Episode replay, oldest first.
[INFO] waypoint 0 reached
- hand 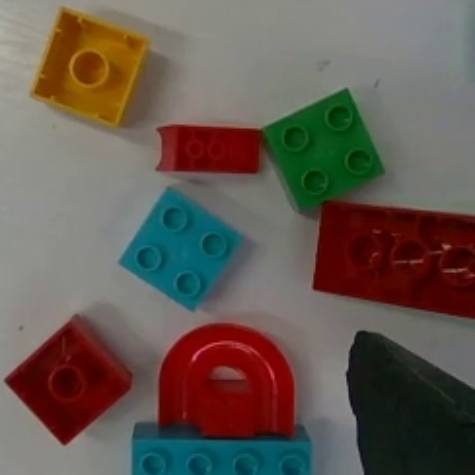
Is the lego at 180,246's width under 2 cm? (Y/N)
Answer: N
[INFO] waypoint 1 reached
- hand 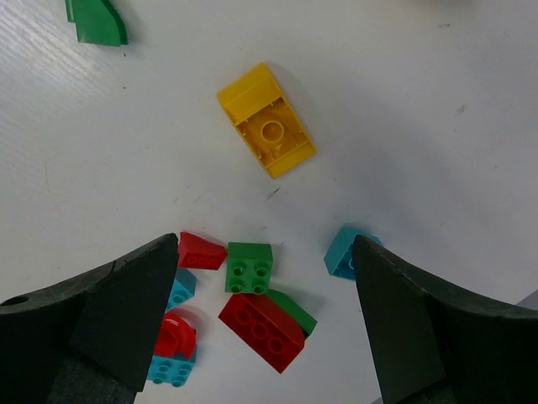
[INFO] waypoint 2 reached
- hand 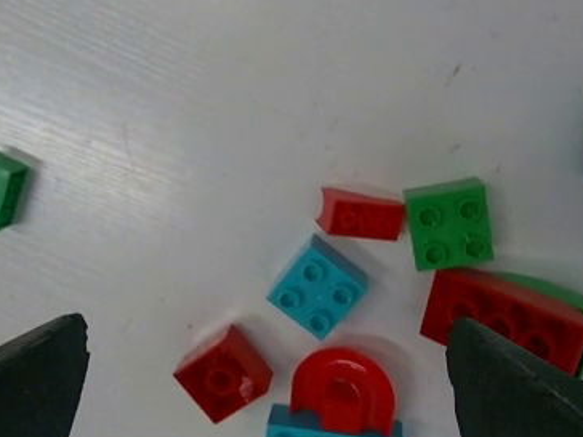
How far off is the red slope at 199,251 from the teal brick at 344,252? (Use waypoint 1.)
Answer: Estimated: 9.9 cm.
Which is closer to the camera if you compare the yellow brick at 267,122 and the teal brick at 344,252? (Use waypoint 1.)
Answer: It's the yellow brick.
